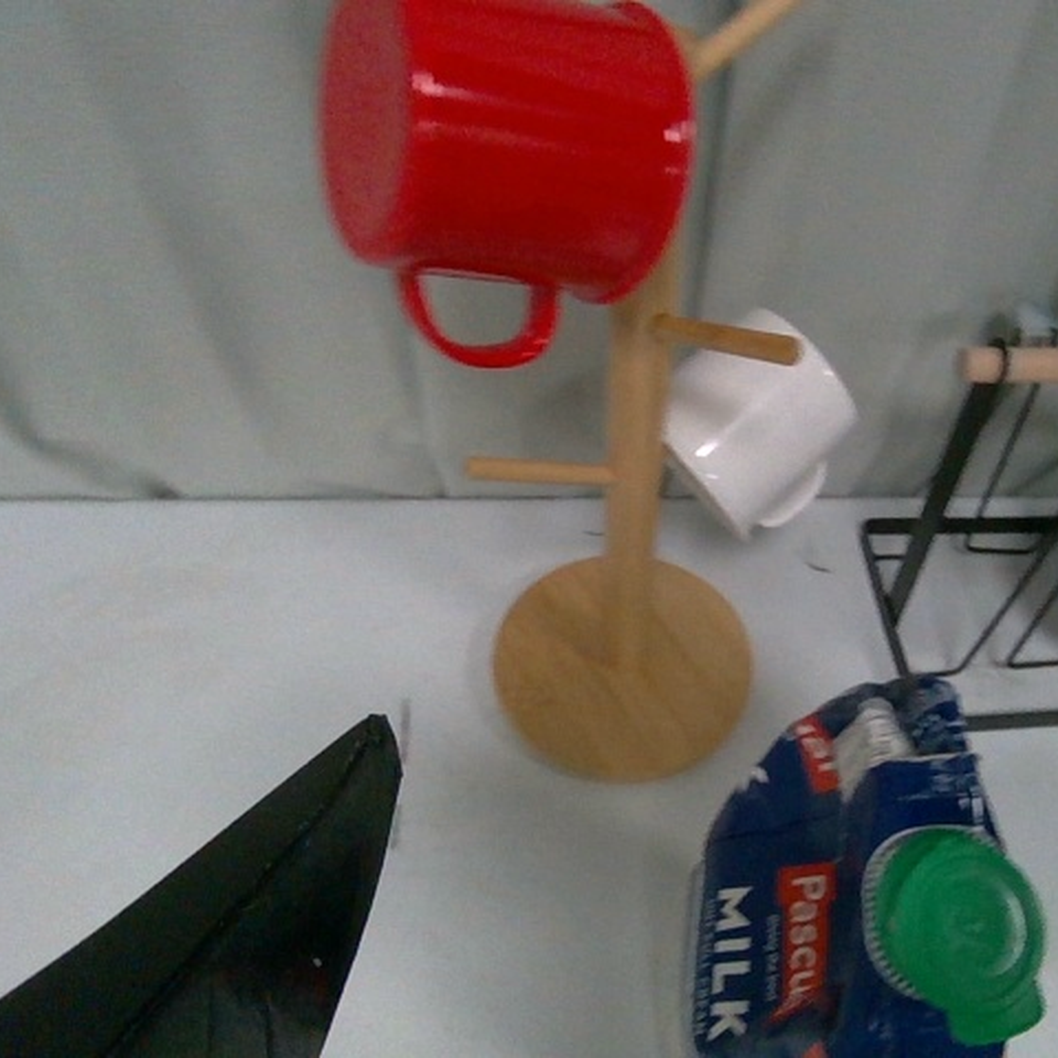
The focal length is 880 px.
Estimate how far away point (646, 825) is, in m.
0.387
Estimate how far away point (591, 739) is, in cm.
39.9
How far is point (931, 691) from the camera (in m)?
0.204
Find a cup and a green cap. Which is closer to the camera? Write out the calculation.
Cup: pixel (508, 144), depth ≈ 18.8 cm
Green cap: pixel (953, 909), depth ≈ 16.0 cm
Depths: 16.0 < 18.8
Closer to the camera: green cap
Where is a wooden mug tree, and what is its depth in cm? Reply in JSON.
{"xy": [620, 655], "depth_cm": 41.1}
